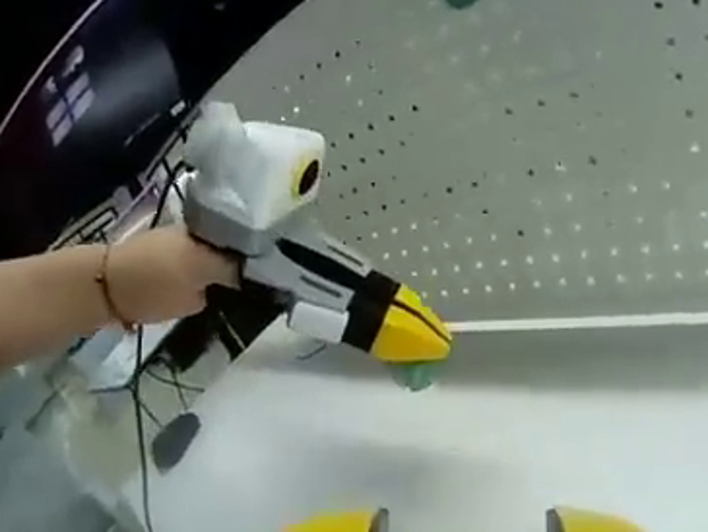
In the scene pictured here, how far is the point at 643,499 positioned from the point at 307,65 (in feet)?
1.448

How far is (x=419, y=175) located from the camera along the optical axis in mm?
357

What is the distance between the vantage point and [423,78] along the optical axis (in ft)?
0.997

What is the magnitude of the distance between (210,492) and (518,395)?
345mm

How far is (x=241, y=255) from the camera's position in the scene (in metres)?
0.228

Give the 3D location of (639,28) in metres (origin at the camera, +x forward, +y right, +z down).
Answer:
(0.185, 0.166, -0.164)

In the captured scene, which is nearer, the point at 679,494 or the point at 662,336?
the point at 679,494

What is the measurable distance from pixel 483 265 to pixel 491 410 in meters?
0.135

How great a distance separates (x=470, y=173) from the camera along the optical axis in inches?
12.75

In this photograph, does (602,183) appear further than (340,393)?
No

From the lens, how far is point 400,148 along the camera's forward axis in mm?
354

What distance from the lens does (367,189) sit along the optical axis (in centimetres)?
40.2

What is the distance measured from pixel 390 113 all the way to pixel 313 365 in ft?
1.087

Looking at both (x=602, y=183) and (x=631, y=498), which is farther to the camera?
(x=602, y=183)

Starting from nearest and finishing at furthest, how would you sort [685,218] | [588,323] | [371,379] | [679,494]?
[679,494] → [685,218] → [588,323] → [371,379]

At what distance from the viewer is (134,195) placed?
856mm

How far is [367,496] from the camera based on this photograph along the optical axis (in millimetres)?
283

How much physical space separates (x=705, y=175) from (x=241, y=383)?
24.28 inches

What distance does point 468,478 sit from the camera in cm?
25.1

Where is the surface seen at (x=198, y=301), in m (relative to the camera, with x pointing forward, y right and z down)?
(0.247, -0.100, 0.020)

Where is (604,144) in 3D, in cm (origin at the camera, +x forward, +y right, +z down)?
(24.2, 16.9, -9.2)

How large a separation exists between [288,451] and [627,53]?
1.485 ft

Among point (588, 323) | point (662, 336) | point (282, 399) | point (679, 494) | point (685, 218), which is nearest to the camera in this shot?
point (679, 494)
